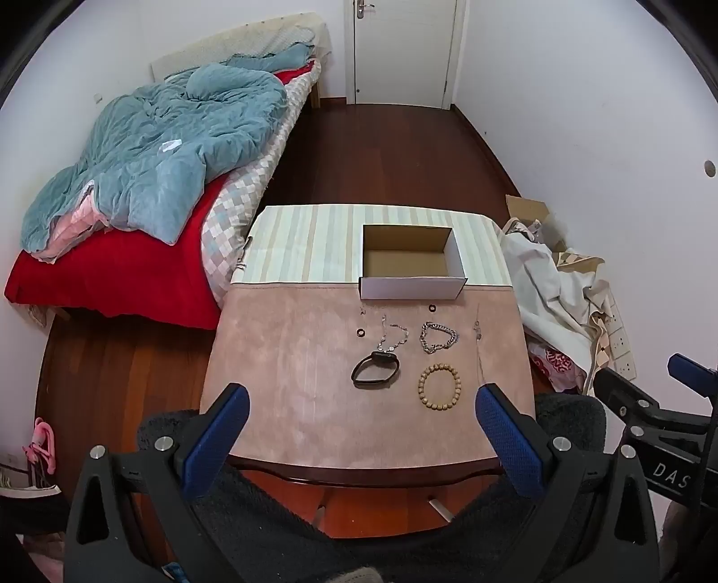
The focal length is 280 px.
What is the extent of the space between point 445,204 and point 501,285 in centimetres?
91.1

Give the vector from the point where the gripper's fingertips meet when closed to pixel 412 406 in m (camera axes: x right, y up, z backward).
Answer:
(0.080, -0.125, -0.272)

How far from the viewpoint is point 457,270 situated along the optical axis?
1.547ft

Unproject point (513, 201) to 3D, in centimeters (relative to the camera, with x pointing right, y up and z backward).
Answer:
(64.6, 43.8, -98.4)

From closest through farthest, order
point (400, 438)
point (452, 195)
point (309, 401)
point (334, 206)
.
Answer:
1. point (400, 438)
2. point (309, 401)
3. point (334, 206)
4. point (452, 195)

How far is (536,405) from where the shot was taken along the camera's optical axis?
16.36 inches

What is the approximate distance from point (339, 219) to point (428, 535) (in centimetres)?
64.2

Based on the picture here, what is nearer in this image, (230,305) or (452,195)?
(230,305)

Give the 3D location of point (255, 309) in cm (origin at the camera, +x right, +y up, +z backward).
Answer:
(-19.5, -0.9, -48.3)

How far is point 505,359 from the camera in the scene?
438 millimetres

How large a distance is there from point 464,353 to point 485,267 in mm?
204

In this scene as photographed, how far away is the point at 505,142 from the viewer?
1288 millimetres

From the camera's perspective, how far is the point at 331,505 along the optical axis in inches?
25.65

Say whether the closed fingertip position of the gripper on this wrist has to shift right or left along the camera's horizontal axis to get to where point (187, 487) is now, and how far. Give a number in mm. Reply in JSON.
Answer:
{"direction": "left", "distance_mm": 50}

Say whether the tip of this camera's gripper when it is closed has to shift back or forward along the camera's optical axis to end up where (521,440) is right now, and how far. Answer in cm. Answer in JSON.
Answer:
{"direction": "back", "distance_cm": 6.0}

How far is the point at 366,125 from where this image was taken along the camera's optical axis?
68.01 inches

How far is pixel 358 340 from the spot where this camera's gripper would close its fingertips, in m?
0.328

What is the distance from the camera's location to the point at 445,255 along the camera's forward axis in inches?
21.05

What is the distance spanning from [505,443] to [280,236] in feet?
1.896

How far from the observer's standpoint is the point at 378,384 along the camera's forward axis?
16.55 inches

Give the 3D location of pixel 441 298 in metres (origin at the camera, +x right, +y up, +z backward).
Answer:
(0.149, 0.011, -0.496)

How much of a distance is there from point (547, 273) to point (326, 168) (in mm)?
1240

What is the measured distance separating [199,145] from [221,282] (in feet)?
1.162

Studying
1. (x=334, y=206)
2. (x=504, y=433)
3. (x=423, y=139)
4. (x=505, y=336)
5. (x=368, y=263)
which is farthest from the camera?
(x=423, y=139)

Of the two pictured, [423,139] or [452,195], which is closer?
[452,195]

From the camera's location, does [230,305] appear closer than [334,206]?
Yes

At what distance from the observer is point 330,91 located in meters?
1.858
